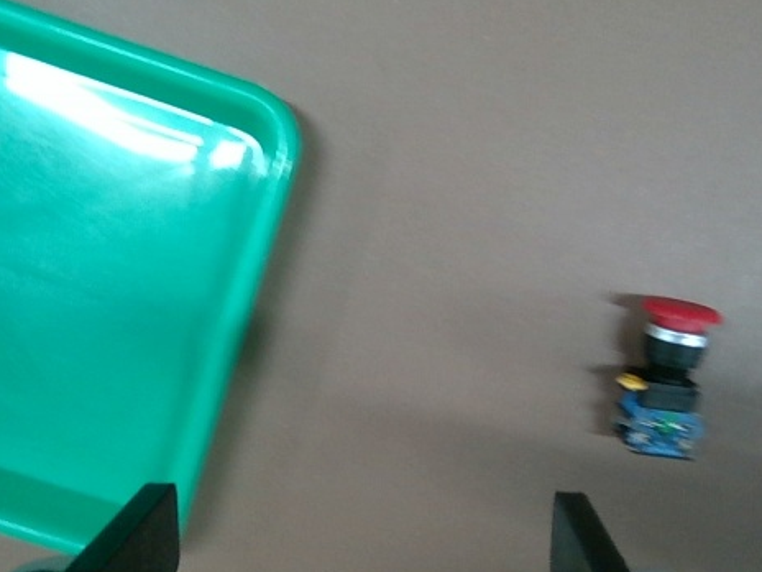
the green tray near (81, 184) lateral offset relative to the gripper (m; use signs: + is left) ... +0.156
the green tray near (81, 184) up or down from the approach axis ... up
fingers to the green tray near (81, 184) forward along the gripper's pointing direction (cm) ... 16.8
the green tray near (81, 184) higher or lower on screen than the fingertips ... higher
